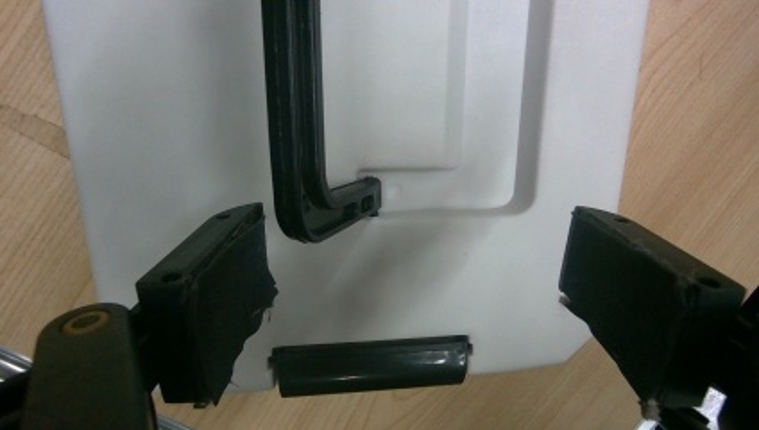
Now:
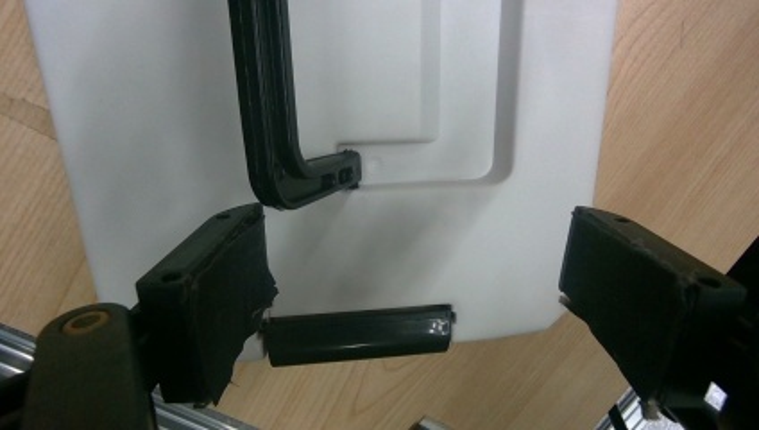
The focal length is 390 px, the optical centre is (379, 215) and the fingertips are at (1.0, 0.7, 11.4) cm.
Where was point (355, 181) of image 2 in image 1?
[375, 209]
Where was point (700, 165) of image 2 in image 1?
[717, 196]
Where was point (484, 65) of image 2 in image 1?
[509, 92]
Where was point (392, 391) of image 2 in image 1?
[401, 420]
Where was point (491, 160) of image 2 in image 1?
[512, 189]
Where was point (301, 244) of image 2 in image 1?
[317, 272]
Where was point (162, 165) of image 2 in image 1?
[177, 187]
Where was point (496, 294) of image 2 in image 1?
[514, 325]
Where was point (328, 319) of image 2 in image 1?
[340, 349]
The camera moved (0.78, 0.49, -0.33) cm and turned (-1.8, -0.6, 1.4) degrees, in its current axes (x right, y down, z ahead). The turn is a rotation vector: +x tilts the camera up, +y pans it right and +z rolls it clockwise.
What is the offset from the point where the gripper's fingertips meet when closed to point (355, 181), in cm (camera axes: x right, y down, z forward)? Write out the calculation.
Same point in image 1: (375, 209)
Lens distortion: small
Without the rotation = (375, 209) rotated by (1.8, 0.6, -1.4) degrees = (379, 197)
Shift in x = 379 - 355 = 24 px
Pixels from centre = 379 - 379 = 0 px
Depth = (focal length * move right - pixels from centre * move ahead) / shift = (390 * 0.78 - 0 * (-0.33)) / 24 = (304.2 - 0) / 24 = 304.2 / 24 = 12.7 cm
Right of the camera = (x - centre x) * depth / focal length = (355 - 379) * 12.7 / 390 = -0.8 cm
Down from the camera = (y - centre y) * depth / focal length = (181 - 215) * 12.7 / 390 = -1.1 cm
From the fingertips = (right, down, depth) - fingertips = (-0.8, -1.1, 12.7) - (1.0, 0.7, 11.4) = (-1.8, -1.8, 1.3) cm
Between the fingers? no
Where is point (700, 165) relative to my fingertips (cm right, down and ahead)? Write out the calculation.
Same point in image 1: (717, 196)
Lens distortion: small
Without the rotation = (717, 196) rotated by (1.8, 0.6, -1.4) degrees = (724, 175)
Shift in x = 724 - 700 = 24 px
Pixels from centre = 724 - 379 = 345 px
Depth = (focal length * move right - pixels from centre * move ahead) / shift = (390 * 0.78 - 345 * (-0.33)) / 24 = (304.2 - (-113.85)) / 24 = 418.05 / 24 = 17.4 cm
Right of the camera ≈ 14.5 cm
Down from the camera ≈ -2.2 cm
From the fingertips = (right, down, depth) - fingertips = (14.5, -2.2, 17.4) - (1.0, 0.7, 11.4) = (13.5, -2.9, 6.0) cm
Between the fingers? no
